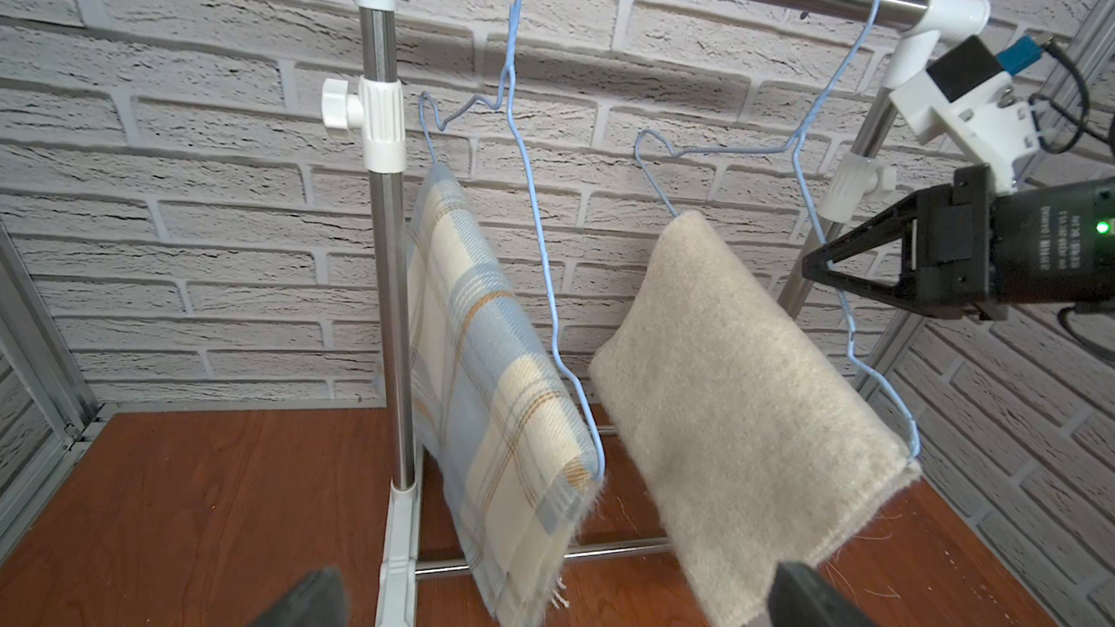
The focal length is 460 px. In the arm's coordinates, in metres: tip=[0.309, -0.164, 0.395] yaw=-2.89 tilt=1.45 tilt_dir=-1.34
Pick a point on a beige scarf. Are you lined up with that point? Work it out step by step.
Beige scarf: at (746, 410)
Where the gripper would land if it went straight down: below the image
Error right in the image ~ 0.167 m
Error up in the image ~ 0.207 m
Image right, in the arm's axes = (cos(yaw), sin(yaw)) = (cos(-2.89), sin(-2.89)) = (-0.969, -0.249)
Image up, in the arm's axes = (-sin(yaw), cos(yaw)) = (0.249, -0.969)
Move = error right * image right + error up * image up = 0.167 * (-0.969, -0.249) + 0.207 * (0.249, -0.969) = (-0.110, -0.242) m
Goal = tip + move = (0.309, -0.164) + (-0.110, -0.242) = (0.199, -0.406) m
Length of the move = sqrt((-0.110)**2 + (-0.242)**2) = 0.266 m
Lined up (within 0.02 m)? 0.266 >= 0.02, so no
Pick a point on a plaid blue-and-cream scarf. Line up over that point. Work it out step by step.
Plaid blue-and-cream scarf: at (484, 396)
Where the gripper would land if it went straight down: below the image
Error right in the image ~ -0.032 m
Error up in the image ~ 0.201 m
Image right, in the arm's axes = (cos(yaw), sin(yaw)) = (cos(-2.89), sin(-2.89)) = (-0.969, -0.249)
Image up, in the arm's axes = (-sin(yaw), cos(yaw)) = (0.249, -0.969)
Move = error right * image right + error up * image up = -0.032 * (-0.969, -0.249) + 0.201 * (0.249, -0.969) = (0.081, -0.187) m
Goal = tip + move = (0.309, -0.164) + (0.081, -0.187) = (0.390, -0.351) m
Length of the move = sqrt(0.081**2 + (-0.187)**2) = 0.204 m
Lined up before moving (within 0.02 m)? 0.204 >= 0.02, so no
